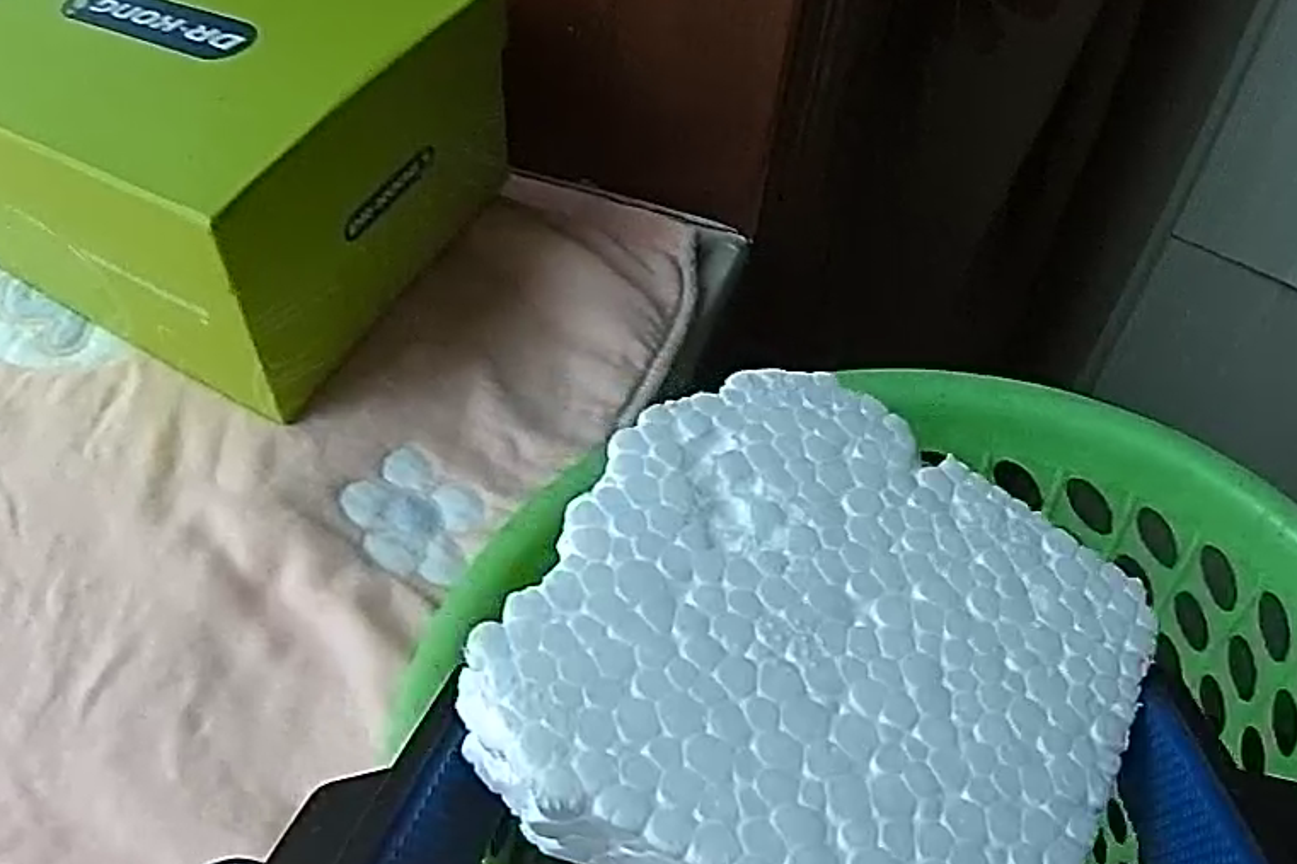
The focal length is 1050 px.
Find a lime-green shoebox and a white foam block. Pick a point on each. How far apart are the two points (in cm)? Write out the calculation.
Lime-green shoebox: pixel (217, 133), depth ≈ 25.4 cm
White foam block: pixel (824, 696), depth ≈ 10.1 cm
Offset in the image plane ≈ 19.8 cm
Depth offset = 25.4 - 10.1 = 15.3 cm
Total distance = √(offset in the image plane² + depth offset²) = √(19.8² + 15.3²) = 25.0 cm
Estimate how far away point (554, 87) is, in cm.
38.0
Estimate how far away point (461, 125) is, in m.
0.335
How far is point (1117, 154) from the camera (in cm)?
67.1
